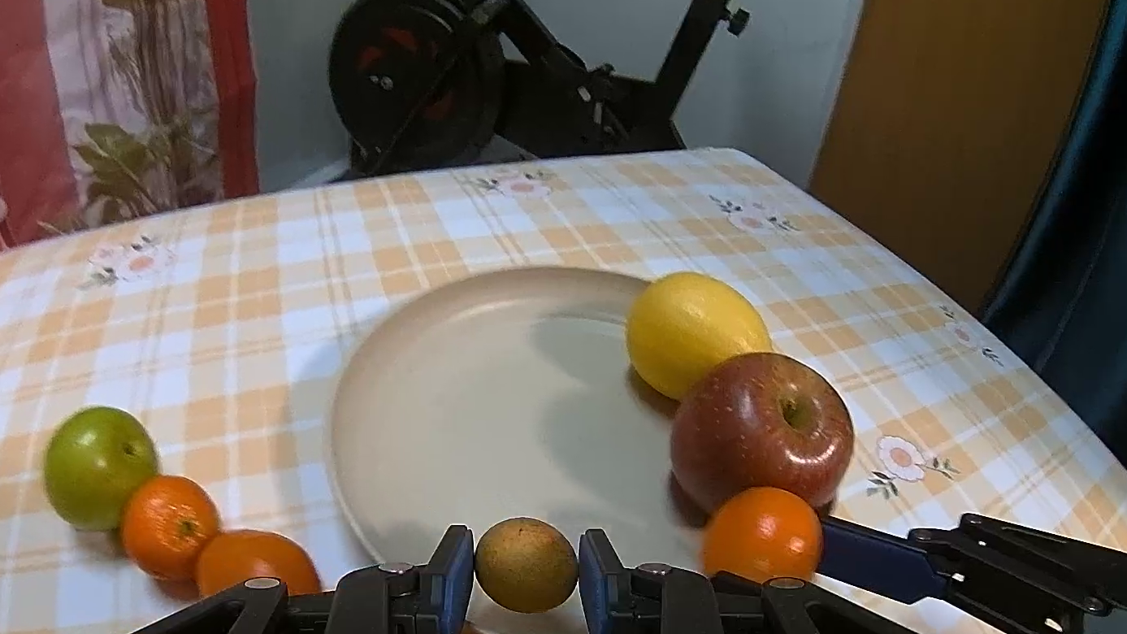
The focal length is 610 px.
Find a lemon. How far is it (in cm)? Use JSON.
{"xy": [690, 322], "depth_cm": 23.0}
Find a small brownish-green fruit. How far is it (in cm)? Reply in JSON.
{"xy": [527, 567], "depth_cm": 14.3}
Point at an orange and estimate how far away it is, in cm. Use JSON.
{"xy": [171, 516], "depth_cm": 16.8}
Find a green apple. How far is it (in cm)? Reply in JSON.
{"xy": [98, 458], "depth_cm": 16.9}
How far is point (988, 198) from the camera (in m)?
0.586
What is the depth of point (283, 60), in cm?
123.3
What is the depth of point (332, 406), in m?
0.210
